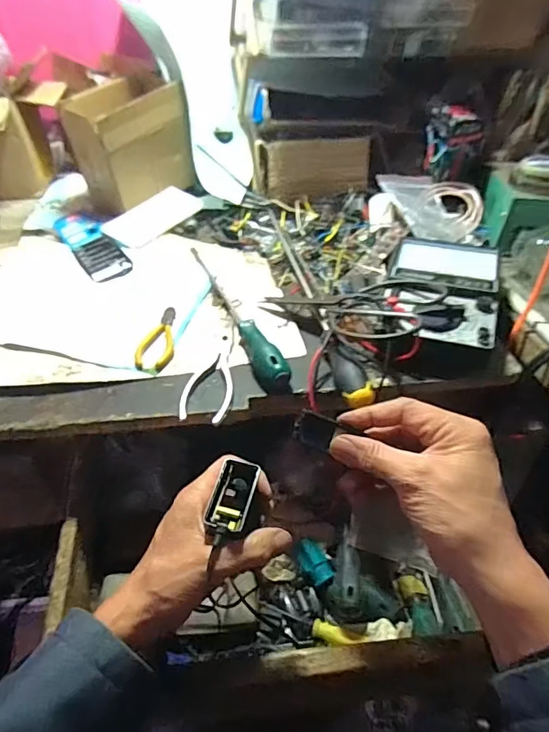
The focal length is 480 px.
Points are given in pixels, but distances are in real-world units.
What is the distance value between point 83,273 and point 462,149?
0.505 metres

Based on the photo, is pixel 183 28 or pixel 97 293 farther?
pixel 183 28

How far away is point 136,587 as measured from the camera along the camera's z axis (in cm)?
32.2

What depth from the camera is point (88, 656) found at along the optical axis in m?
0.297

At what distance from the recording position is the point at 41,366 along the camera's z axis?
472mm

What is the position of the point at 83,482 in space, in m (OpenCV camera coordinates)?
(-0.202, 0.124, 0.495)

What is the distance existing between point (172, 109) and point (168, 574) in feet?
2.004

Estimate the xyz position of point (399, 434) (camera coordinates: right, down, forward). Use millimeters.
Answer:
(93, 52, 364)

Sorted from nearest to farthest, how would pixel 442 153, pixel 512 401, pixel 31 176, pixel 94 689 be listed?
pixel 94 689 → pixel 512 401 → pixel 442 153 → pixel 31 176

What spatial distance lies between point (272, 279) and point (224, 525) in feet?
1.141

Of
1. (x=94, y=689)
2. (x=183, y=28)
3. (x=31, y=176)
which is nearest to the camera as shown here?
(x=94, y=689)

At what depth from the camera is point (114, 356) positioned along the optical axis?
489mm

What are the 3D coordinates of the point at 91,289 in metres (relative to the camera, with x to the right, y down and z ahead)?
(-0.223, -0.093, 0.578)

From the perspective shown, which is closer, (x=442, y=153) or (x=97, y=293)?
(x=97, y=293)

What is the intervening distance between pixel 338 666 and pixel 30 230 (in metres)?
0.675

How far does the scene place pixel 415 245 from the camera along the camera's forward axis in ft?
1.848

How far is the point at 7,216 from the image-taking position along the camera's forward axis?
2.338ft

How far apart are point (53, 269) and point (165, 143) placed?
0.247m

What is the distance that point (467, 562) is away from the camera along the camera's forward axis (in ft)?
0.939

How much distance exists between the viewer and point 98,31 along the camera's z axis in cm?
80.3

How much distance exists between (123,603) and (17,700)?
0.259 feet

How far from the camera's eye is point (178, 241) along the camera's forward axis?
26.00 inches
